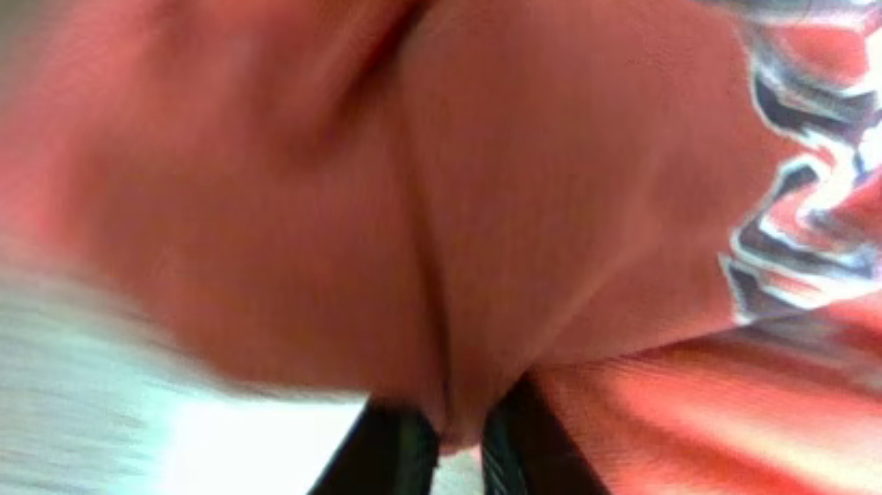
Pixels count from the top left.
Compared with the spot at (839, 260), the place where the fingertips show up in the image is lower.
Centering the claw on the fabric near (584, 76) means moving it 2.0 cm right and 3.5 cm up.
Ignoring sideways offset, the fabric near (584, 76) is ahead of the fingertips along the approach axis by 3.1 cm.
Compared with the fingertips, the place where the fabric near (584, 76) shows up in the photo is higher.
